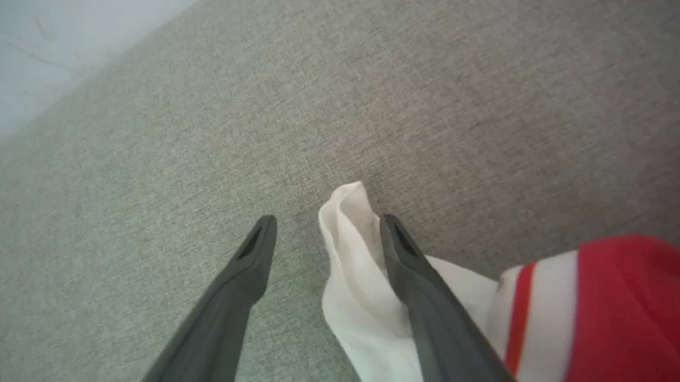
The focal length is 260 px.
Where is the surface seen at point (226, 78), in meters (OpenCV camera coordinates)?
(-0.067, -0.065, 0.158)

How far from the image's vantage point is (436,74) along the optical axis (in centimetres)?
12.4

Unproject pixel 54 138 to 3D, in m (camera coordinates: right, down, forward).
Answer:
(-0.217, -0.036, 0.191)

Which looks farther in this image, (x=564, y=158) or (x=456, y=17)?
(x=456, y=17)

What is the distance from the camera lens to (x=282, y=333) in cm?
10.8

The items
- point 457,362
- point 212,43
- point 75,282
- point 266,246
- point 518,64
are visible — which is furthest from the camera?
point 212,43

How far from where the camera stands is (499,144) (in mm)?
108

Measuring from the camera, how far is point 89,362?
0.414ft

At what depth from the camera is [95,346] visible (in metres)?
0.127

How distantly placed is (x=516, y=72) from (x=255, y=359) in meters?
0.170

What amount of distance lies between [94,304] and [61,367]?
0.040m

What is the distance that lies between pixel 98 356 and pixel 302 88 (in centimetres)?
17.3

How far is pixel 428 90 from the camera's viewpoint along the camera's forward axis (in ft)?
0.401

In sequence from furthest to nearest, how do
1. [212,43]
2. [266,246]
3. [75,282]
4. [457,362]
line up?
[212,43] → [75,282] → [266,246] → [457,362]

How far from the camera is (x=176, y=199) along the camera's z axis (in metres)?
0.139

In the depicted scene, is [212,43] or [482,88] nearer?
[482,88]

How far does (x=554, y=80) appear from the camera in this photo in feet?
0.362

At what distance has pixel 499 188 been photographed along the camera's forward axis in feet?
0.341

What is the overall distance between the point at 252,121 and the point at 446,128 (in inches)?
3.88

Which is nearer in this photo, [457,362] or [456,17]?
[457,362]

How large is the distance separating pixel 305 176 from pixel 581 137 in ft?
0.386

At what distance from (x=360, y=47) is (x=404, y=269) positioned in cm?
11.7

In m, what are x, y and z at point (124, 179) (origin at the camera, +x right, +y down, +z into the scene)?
(-0.127, -0.003, 0.154)
